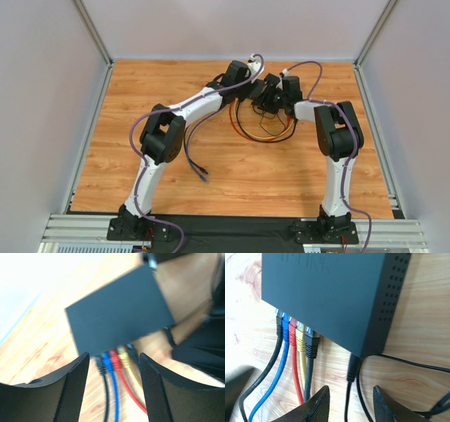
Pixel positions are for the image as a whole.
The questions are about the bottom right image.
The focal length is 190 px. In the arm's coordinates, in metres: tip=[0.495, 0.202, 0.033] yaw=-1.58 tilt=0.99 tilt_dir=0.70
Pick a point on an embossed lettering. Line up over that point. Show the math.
Embossed lettering: pixel (305, 262)
Where the gripper would land: (364, 387)
Gap right in the image ≈ -0.035 m
Gap up in the image ≈ 0.099 m
Image right, in the arm's axes = (cos(yaw), sin(yaw)) = (cos(-1.58), sin(-1.58)) = (-0.009, -1.000)
Image up, in the arm's axes = (-sin(yaw), cos(yaw)) = (1.000, -0.009)
Move = gap right × image right + gap up × image up = -0.035 × (-0.009, -1.000) + 0.099 × (1.000, -0.009) = (0.099, 0.034) m
Goal = tip + move = (0.495, 0.202) + (0.099, 0.034) = (0.594, 0.236) m
Distance to move = √(0.099² + 0.034²) = 0.105 m
Lined up already (within 0.02 m)? 0.105 ≥ 0.02, so no
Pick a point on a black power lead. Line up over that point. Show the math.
Black power lead: pixel (352, 368)
Where the gripper would land: (364, 387)
Gap right in the image ≈ 0.001 m
Gap up in the image ≈ 0.018 m
Image right, in the arm's axes = (cos(yaw), sin(yaw)) = (cos(-1.58), sin(-1.58)) = (-0.009, -1.000)
Image up, in the arm's axes = (-sin(yaw), cos(yaw)) = (1.000, -0.009)
Move = gap right × image right + gap up × image up = 0.001 × (-0.009, -1.000) + 0.018 × (1.000, -0.009) = (0.018, -0.001) m
Goal = tip + move = (0.495, 0.202) + (0.018, -0.001) = (0.513, 0.201) m
Distance to move = √(0.018² + (-0.001)²) = 0.018 m
Lined up already (within 0.02 m)? 0.018 < 0.02, so yes
